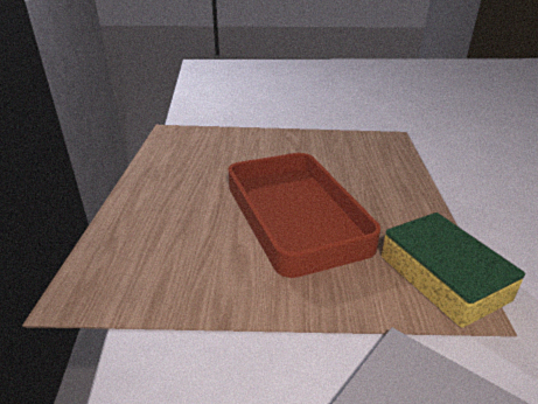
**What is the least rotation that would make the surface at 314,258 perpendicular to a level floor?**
Around 0 deg.

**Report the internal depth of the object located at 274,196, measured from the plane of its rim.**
Around 2.4 cm.

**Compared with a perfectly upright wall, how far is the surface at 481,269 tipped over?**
Around 90 deg.

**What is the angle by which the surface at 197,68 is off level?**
Around 0 deg.

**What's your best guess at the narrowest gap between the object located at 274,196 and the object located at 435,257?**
Around 0.6 cm.

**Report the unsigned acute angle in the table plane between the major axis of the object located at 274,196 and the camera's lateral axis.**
Around 70 deg.

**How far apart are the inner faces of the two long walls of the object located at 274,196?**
Around 10.7 cm.

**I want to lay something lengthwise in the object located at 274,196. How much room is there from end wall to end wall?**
Around 18.8 cm.

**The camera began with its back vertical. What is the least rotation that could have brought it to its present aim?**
Around 33 deg.

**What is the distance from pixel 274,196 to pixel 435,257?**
Around 21.4 cm.

